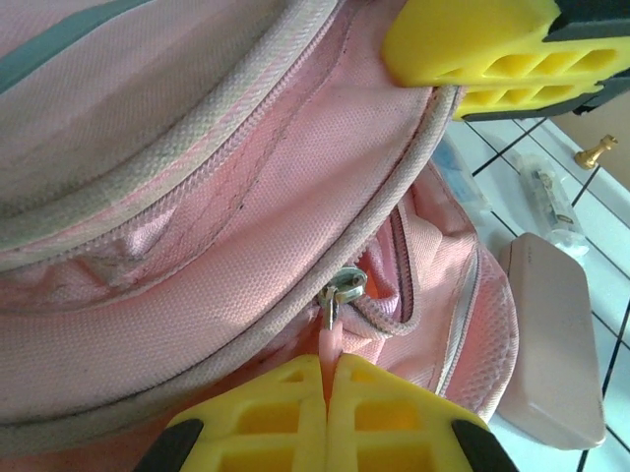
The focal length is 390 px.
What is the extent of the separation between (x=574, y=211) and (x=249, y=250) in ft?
1.44

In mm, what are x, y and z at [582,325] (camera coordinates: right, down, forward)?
(206, 67, 295)

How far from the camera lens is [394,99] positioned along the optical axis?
10.6cm

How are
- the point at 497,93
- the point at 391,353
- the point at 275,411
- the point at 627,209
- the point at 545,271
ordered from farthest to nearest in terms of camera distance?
the point at 627,209 > the point at 545,271 > the point at 391,353 > the point at 497,93 > the point at 275,411

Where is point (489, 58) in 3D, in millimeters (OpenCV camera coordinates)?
(44, -45, 96)

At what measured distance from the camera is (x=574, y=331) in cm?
28.8

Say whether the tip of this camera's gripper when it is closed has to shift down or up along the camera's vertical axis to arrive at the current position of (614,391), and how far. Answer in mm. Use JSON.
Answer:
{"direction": "down", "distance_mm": 91}

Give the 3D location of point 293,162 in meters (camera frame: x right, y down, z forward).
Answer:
(-0.005, -0.018, 0.094)

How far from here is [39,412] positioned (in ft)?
0.26

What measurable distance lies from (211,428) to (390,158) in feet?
0.24

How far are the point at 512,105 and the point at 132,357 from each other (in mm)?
130

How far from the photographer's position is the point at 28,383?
3.01 inches

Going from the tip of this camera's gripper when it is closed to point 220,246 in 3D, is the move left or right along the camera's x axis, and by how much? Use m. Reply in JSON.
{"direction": "left", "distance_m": 0.022}

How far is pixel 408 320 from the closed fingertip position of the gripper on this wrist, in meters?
0.03

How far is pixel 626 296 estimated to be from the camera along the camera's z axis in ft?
1.31

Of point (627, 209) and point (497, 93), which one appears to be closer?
point (497, 93)

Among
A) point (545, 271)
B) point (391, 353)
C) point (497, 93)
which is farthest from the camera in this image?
point (545, 271)

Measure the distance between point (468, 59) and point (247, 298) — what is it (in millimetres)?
80

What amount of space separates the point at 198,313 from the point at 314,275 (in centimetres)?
2.6

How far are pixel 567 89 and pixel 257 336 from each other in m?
0.12

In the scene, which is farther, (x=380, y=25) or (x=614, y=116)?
(x=614, y=116)

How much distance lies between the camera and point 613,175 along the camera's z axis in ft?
1.94

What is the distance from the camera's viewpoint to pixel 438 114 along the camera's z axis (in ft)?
0.35

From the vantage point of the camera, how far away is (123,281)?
0.08 meters

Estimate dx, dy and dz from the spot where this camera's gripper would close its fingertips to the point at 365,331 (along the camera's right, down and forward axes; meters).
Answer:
(0.013, -0.009, 0.011)

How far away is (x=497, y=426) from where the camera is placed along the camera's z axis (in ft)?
0.83
